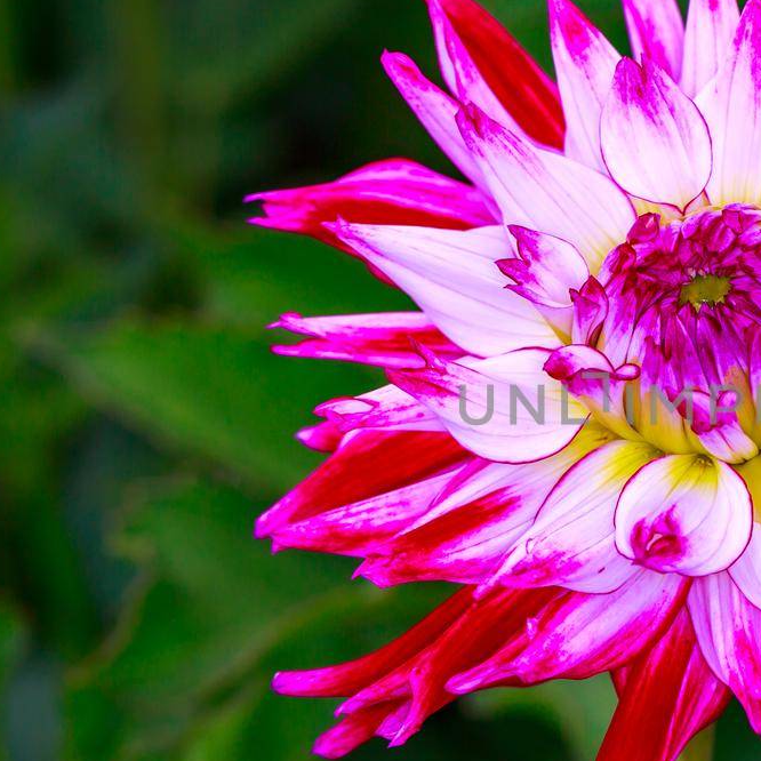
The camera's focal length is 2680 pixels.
Q1. How far is the dahlia flower at 729,381 located from the green leaf at 208,393, in mm? No need to be exact. Number only.
A1. 189

Q2. How far is the spot at 738,155 located from the spot at 537,233, in mm? No need to be exact. Number only.
A2. 30

Q3. How far is the spot at 55,406 located from the spot at 482,71, in mm? No need to be exact. Number only.
A3. 289

Q4. Can you tell how much farther the camera is from the green leaf at 208,393 than from the dahlia flower at 729,381, in mm? No need to be exact. Number only.
A4. 162

Q5. Estimate depth: the spot at 738,155. In mm, please. No need to be exact. Number only.
A5. 354

Q6. Find the depth of the spot at 482,71. In mm, please. No need to be exact. Number only.
A6. 368

